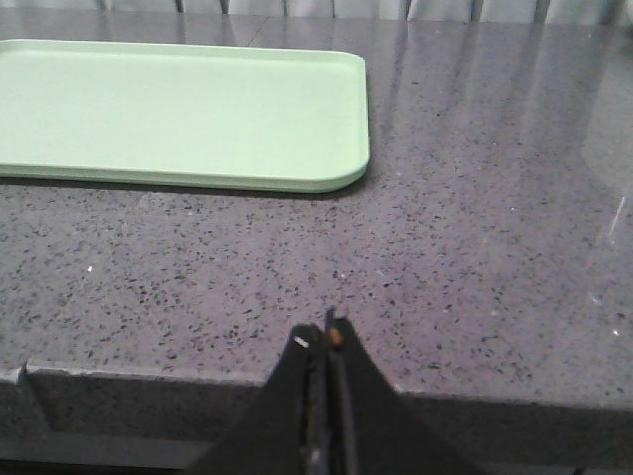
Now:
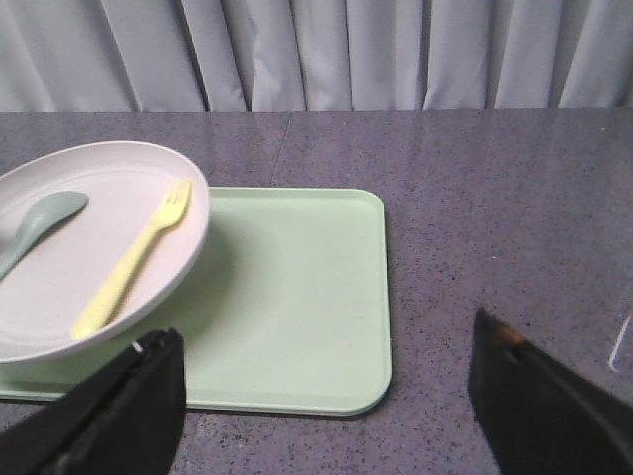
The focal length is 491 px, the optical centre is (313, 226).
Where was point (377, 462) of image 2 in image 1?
[349, 228]
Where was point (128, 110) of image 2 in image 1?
[95, 8]
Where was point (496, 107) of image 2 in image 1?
[481, 21]
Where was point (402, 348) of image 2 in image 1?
[381, 156]
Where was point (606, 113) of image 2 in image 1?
[594, 28]
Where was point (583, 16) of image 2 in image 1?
out of view
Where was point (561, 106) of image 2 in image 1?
[547, 22]
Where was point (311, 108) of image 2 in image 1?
[291, 13]
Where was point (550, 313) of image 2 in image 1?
[543, 138]
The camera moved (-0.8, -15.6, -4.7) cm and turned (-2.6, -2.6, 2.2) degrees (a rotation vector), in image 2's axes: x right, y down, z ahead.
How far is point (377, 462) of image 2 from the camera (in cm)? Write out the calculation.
Same point in image 1: (349, 228)
Lens distortion: small
With the camera's turn undone = (349, 228) rotated by (2.6, 2.6, -2.2) degrees = (371, 204)
Parallax in y = 204 - 462 = -258 px
Pixels from centre = 204 - 226 = -22 px
Depth = (focal length * move down - pixels from centre * move ahead) / parallax = (491 * (-15.6) - (-22) * (-4.7)) / (-258) = (-7659.6 - 103.4) / (-258) = -7763 / (-258) = 30.1 cm
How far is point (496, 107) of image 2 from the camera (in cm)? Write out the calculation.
Same point in image 1: (481, 21)
Lens distortion: small
With the camera's turn undone = (481, 21) rotated by (2.6, 2.6, -2.2) degrees = (501, -16)
Parallax in y = -16 - 107 = -123 px
Pixels from centre = -16 - 226 = -242 px
Depth = (focal length * move down - pixels from centre * move ahead) / parallax = (491 * (-15.6) - (-242) * (-4.7)) / (-123) = (-7659.6 - 1137.4) / (-123) = -8797 / (-123) = 71.5 cm
